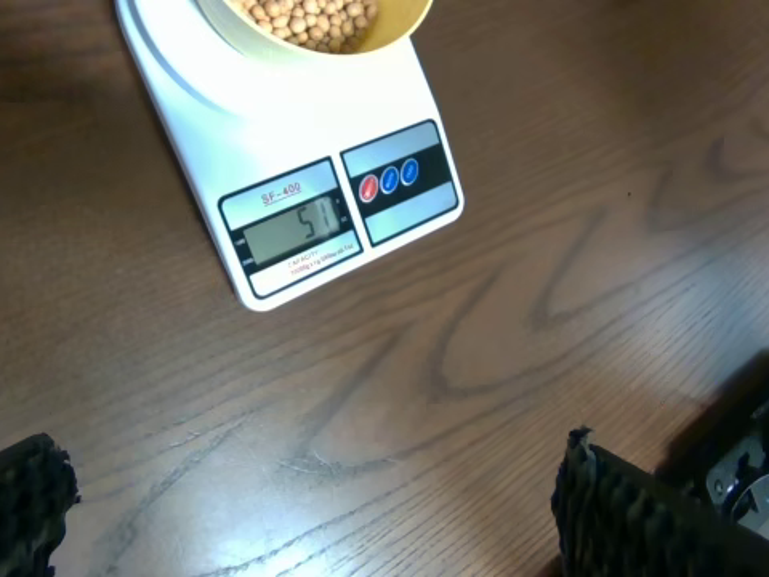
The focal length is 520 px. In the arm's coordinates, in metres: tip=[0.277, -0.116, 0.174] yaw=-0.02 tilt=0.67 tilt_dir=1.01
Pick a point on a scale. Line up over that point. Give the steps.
Scale: pixel (311, 149)
Spot straight below the gripper: (180, 388)
Gap right in the image ≈ 0.060 m
Gap up in the image ≈ 0.124 m
Image right, in the arm's axes = (cos(yaw), sin(yaw)) = (cos(-0.02), sin(-0.02)) = (1.000, -0.020)
Image up, in the arm's axes = (-sin(yaw), cos(yaw)) = (0.020, 1.000)
Move = gap right × image right + gap up × image up = 0.060 × (1.000, -0.020) + 0.124 × (0.020, 1.000) = (0.062, 0.123) m
New position = tip + move = (0.277, -0.116) + (0.062, 0.123) = (0.339, 0.007) m
Distance to move = √(0.062² + 0.123²) = 0.138 m
Lined up before the move (within 0.02 m)? 0.138 ≥ 0.02, so no
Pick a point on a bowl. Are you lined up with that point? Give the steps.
Bowl: pixel (266, 42)
Spot straight below the gripper: (180, 388)
Gap right in the image ≈ 0.018 m
Gap up in the image ≈ 0.144 m
Image right, in the arm's axes = (cos(yaw), sin(yaw)) = (cos(-0.02), sin(-0.02)) = (1.000, -0.020)
Image up, in the arm's axes = (-sin(yaw), cos(yaw)) = (0.020, 1.000)
Move = gap right × image right + gap up × image up = 0.018 × (1.000, -0.020) + 0.144 × (0.020, 1.000) = (0.021, 0.144) m
New position = tip + move = (0.277, -0.116) + (0.021, 0.144) = (0.298, 0.028) m
Distance to move = √(0.021² + 0.144²) = 0.146 m
Lined up (within 0.02 m)? 0.146 ≥ 0.02, so no
